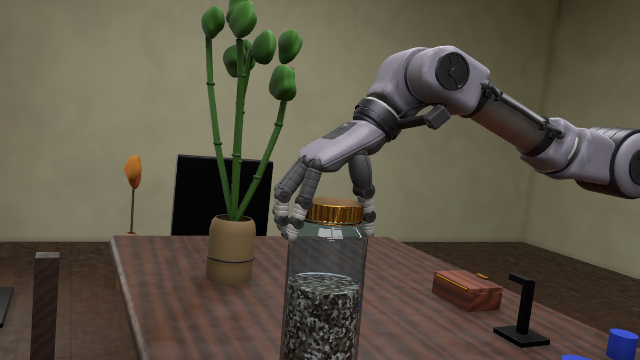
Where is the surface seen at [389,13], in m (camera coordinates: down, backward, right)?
(-1.615, -5.168, 0.674)

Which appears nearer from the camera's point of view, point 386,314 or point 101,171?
point 386,314

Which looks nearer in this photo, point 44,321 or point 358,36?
point 44,321

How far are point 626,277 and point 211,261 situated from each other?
4.994m

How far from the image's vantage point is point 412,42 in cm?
532.2

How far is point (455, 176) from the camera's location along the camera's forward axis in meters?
5.785

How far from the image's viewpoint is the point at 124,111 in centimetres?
429.3

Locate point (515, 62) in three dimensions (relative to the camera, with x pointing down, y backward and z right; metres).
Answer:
(-1.304, -5.910, 2.169)

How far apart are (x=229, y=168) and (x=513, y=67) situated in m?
4.510

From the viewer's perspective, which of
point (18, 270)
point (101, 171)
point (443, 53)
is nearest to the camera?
point (443, 53)

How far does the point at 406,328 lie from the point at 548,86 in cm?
574.4

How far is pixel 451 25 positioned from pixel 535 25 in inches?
45.71

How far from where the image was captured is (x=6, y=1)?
3855 millimetres

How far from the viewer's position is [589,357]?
104.6 cm

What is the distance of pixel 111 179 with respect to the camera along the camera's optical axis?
432.4 centimetres

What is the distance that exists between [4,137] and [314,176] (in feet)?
13.462

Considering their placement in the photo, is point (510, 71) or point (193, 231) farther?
point (510, 71)

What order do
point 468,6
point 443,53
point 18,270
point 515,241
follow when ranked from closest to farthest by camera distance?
point 443,53, point 18,270, point 468,6, point 515,241

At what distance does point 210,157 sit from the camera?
234.9cm

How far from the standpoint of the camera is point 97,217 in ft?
14.176

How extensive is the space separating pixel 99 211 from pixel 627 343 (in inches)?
159.93

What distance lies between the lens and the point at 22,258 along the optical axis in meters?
3.702

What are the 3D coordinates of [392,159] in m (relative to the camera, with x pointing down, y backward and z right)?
(-0.209, -5.418, 0.737)
